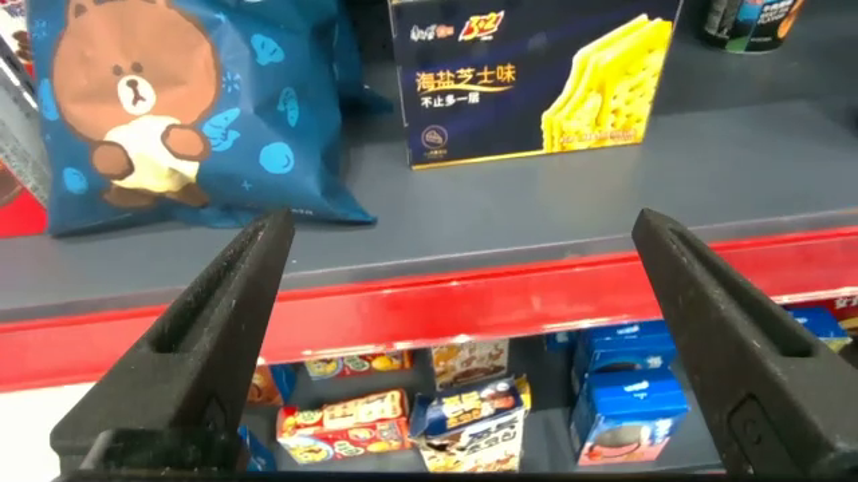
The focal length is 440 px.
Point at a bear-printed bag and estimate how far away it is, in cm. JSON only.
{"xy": [195, 87], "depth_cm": 22.5}
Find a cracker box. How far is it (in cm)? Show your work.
Position in the image: (528, 74)
Edges: (400, 84), (657, 84)
Size in the image = 657 - 400 = 257 px
True size ≈ 16.4 cm
Depth = focal length · true size / size in the image = 440 · 16.4 / 257 = 28.1 cm
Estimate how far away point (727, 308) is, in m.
0.09
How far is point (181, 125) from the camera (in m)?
0.23
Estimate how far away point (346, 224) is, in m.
0.27
